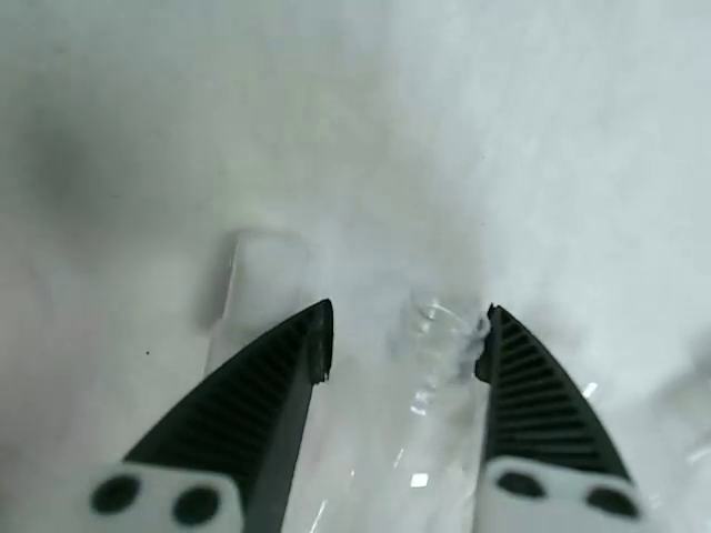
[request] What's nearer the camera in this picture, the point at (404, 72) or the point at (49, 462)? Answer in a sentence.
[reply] The nearer one is the point at (404, 72).
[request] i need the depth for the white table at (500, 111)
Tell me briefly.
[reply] Approximately 11.7 cm.
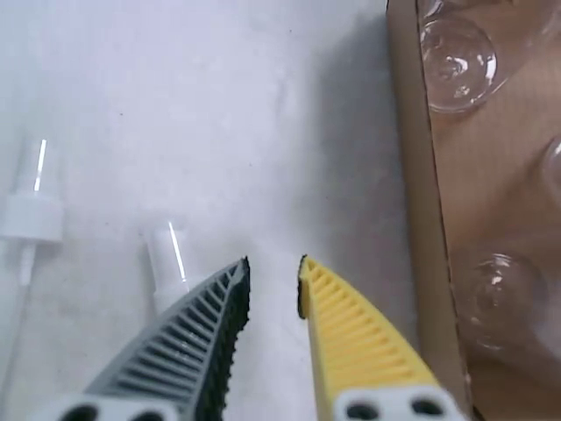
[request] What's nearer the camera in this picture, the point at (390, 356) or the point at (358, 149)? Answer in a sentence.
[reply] The nearer one is the point at (390, 356).
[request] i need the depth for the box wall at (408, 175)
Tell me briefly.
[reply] Approximately 15.4 cm.
